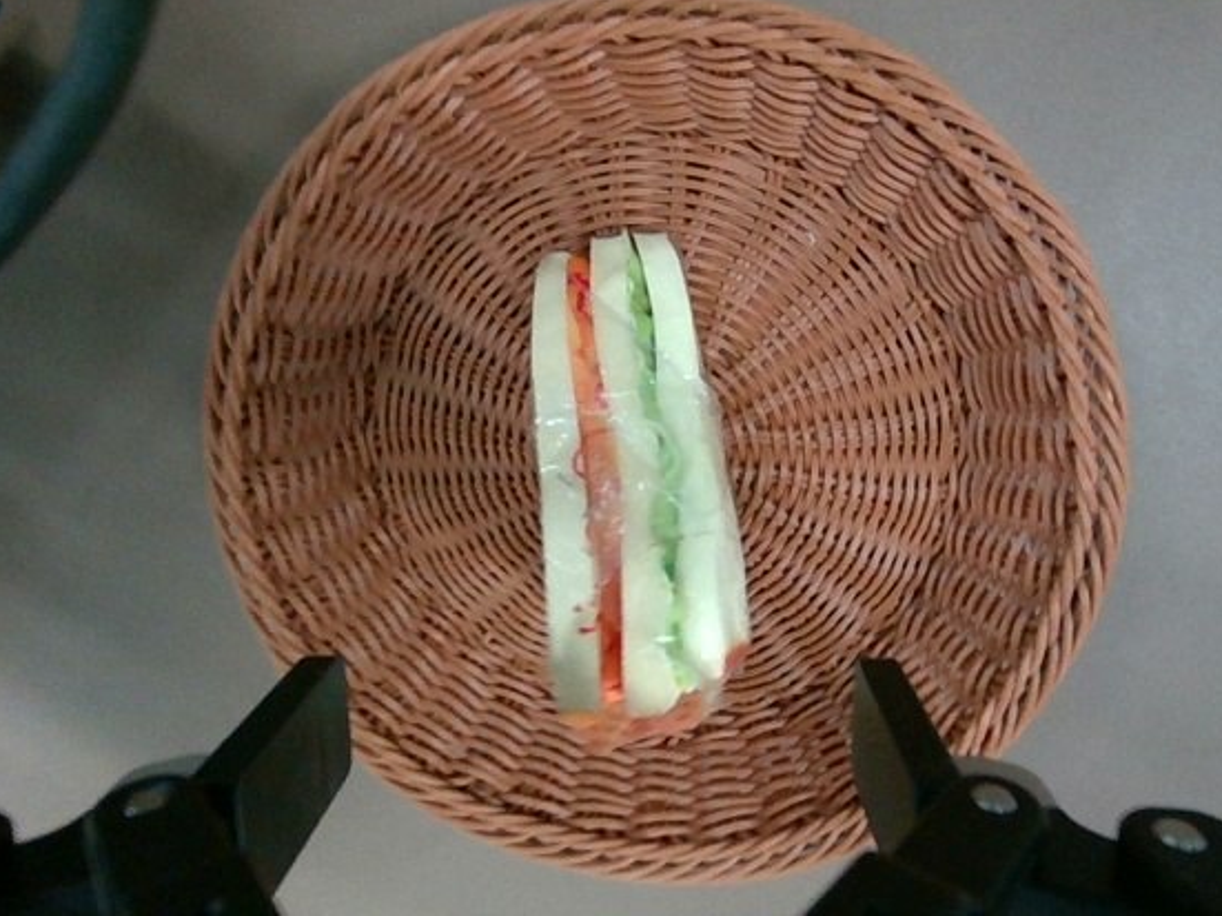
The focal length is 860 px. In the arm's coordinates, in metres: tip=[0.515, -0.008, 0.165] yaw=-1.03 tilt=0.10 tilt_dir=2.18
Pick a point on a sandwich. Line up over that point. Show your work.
Sandwich: at (635, 495)
Spot straight below the gripper: (642, 569)
Offset right in the image ≈ -0.004 m
Offset up in the image ≈ 0.015 m
Image right, in the arm's axes = (cos(yaw), sin(yaw)) = (cos(-1.03), sin(-1.03)) = (0.515, -0.857)
Image up, in the arm's axes = (-sin(yaw), cos(yaw)) = (0.857, 0.515)
Move = offset right · image right + offset up · image up = -0.004 · (0.515, -0.857) + 0.015 · (0.857, 0.515) = (0.011, 0.011) m
Goal = tip + move = (0.515, -0.008) + (0.011, 0.011) = (0.526, 0.003) m
Distance to move = √(0.011² + 0.011²) = 0.016 m
Lined up already (within 0.02 m)? 0.016 < 0.02, so yes
